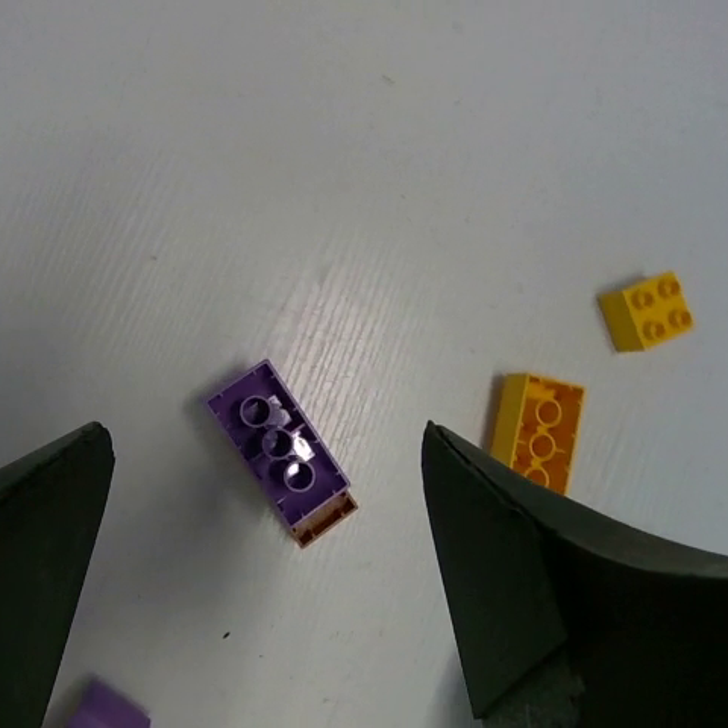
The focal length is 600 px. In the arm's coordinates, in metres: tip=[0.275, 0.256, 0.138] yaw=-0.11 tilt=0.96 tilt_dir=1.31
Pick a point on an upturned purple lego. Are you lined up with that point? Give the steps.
Upturned purple lego: pixel (278, 448)
Spot straight below the gripper: (225, 426)
Gap right in the image ≈ 0.022 m
Gap up in the image ≈ -0.009 m
Image right, in the arm's axes = (cos(yaw), sin(yaw)) = (cos(-0.11), sin(-0.11)) = (0.994, -0.110)
Image up, in the arm's axes = (-sin(yaw), cos(yaw)) = (0.110, 0.994)
Move = gap right × image right + gap up × image up = 0.022 × (0.994, -0.110) + (-0.009) × (0.110, 0.994) = (0.021, -0.011) m
Goal = tip + move = (0.275, 0.256) + (0.021, -0.011) = (0.296, 0.245) m
Length of the move = √(0.021² + (-0.011)²) = 0.024 m
Lined up (within 0.02 m)? 0.024 ≥ 0.02, so no
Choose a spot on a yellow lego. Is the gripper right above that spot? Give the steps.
Yellow lego: pixel (645, 308)
Spot straight below the gripper: (225, 426)
Gap right in the image ≈ 0.204 m
Gap up in the image ≈ 0.058 m
Image right, in the arm's axes = (cos(yaw), sin(yaw)) = (cos(-0.11), sin(-0.11)) = (0.994, -0.110)
Image up, in the arm's axes = (-sin(yaw), cos(yaw)) = (0.110, 0.994)
Move = gap right × image right + gap up × image up = 0.204 × (0.994, -0.110) + 0.058 × (0.110, 0.994) = (0.209, 0.035) m
Goal = tip + move = (0.275, 0.256) + (0.209, 0.035) = (0.484, 0.291) m
Length of the move = √(0.209² + 0.035²) = 0.212 m
Lined up (within 0.02 m)? 0.212 ≥ 0.02, so no
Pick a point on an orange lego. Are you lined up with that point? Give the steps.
Orange lego: pixel (539, 431)
Spot straight below the gripper: (225, 426)
Gap right in the image ≈ 0.147 m
Gap up in the image ≈ -0.002 m
Image right, in the arm's axes = (cos(yaw), sin(yaw)) = (cos(-0.11), sin(-0.11)) = (0.994, -0.110)
Image up, in the arm's axes = (-sin(yaw), cos(yaw)) = (0.110, 0.994)
Move = gap right × image right + gap up × image up = 0.147 × (0.994, -0.110) + (-0.002) × (0.110, 0.994) = (0.146, -0.018) m
Goal = tip + move = (0.275, 0.256) + (0.146, -0.018) = (0.421, 0.238) m
Length of the move = √(0.146² + (-0.018)²) = 0.147 m
Lined up (within 0.02 m)? 0.147 ≥ 0.02, so no
